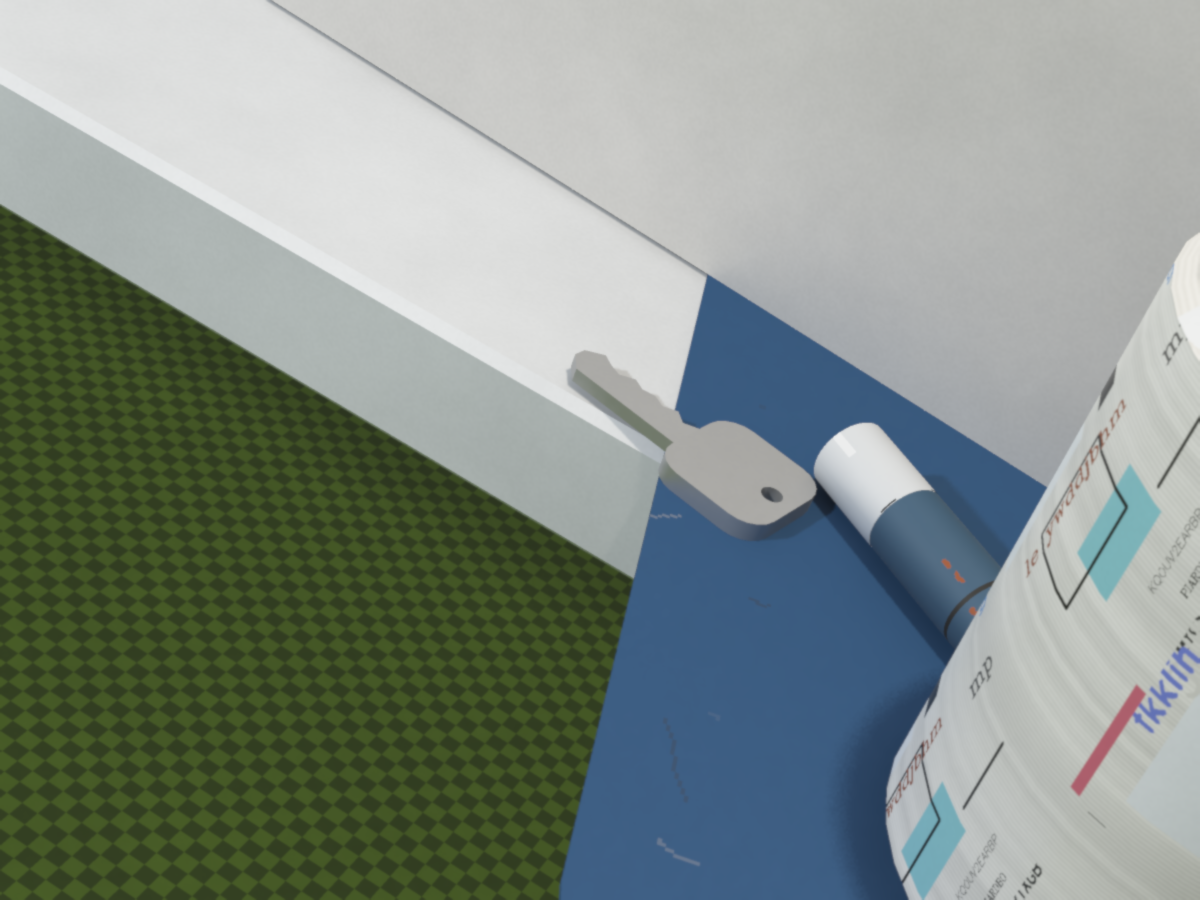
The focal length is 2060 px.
**Question:** Report the point-to-point distance between the point at (816, 203) and the battery located at (908, 526). I need it in cm. Return JSON.
**Answer:** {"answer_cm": 7.7}

**Question:** What's the depth to the battery located at (908, 526) (cm)? Return JSON.
**Answer:** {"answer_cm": 34.0}

**Question:** How far is the key located at (706, 457) to the point at (798, 829) (cm)? Return JSON.
**Answer:** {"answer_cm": 7.9}

**Question:** The point at (723, 265) to the point at (19, 435), how far (cm)? Return JSON.
**Answer:** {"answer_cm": 102.9}

